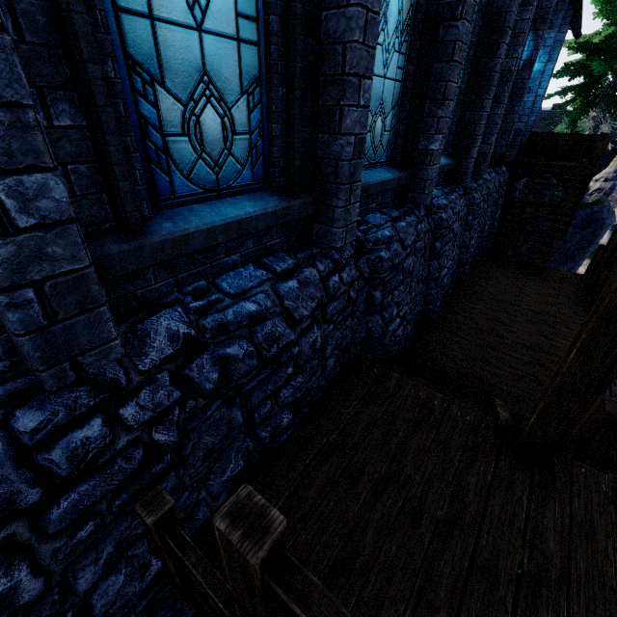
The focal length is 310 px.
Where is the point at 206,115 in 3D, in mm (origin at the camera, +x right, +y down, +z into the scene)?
(-800, -1520, 2426)

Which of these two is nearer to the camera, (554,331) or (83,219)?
(83,219)

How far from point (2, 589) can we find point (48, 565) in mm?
203

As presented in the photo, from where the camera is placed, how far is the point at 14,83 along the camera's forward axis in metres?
1.24

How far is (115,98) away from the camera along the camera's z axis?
186 centimetres

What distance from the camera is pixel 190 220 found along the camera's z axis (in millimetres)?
2447

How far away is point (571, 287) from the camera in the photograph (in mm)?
9602

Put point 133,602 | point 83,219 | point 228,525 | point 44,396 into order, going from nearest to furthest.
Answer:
point 228,525
point 44,396
point 83,219
point 133,602

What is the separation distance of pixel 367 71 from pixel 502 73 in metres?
7.76

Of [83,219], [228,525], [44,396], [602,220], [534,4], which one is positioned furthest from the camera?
[602,220]

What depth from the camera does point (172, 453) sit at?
2.36 metres

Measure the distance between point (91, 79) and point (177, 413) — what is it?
212 cm

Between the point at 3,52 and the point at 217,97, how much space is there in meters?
1.50

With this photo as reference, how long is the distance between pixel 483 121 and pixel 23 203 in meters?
8.89

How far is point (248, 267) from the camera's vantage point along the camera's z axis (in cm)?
321

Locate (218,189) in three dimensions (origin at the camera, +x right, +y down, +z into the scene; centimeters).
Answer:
(-80, -106, 274)

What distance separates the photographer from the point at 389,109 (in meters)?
4.63

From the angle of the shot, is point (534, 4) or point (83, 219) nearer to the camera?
point (83, 219)

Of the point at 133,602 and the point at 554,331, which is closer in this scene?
the point at 133,602

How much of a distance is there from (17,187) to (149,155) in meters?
1.03

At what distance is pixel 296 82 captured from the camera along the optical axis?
9.17 feet

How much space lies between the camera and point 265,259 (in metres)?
3.40

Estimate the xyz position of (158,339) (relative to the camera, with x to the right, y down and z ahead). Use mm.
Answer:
(-1127, 235, 2318)
